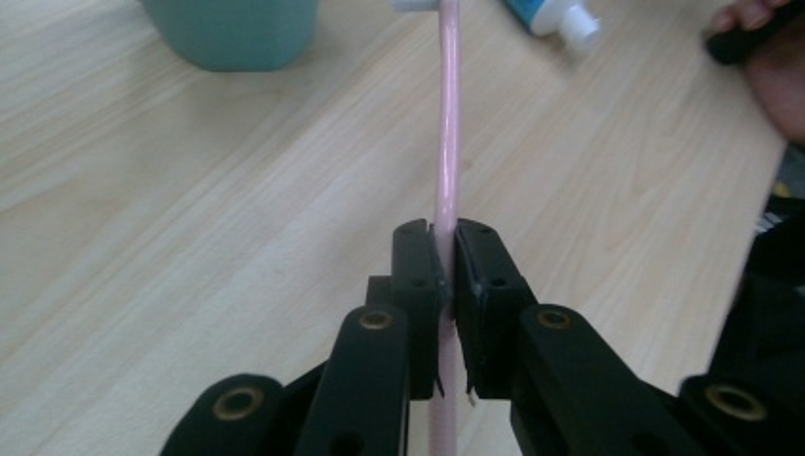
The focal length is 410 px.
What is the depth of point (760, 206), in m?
0.245
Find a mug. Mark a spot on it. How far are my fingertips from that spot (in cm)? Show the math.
Where the fingertips would meet: pixel (437, 255), depth ≈ 11.4 cm
Mug: pixel (232, 35), depth ≈ 16.3 cm
Forward = object depth - fingertip depth = 16.3 - 11.4 = 4.9 cm
Right of the fingertips ≈ -7.7 cm
Down from the fingertips ≈ -8.4 cm
Straight-line distance = √(forward² + right² + down²) = √(4.9² + (-7.7)² + (-8.4)²) = 12.4 cm
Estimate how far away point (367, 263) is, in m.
0.171
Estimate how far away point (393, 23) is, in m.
0.221
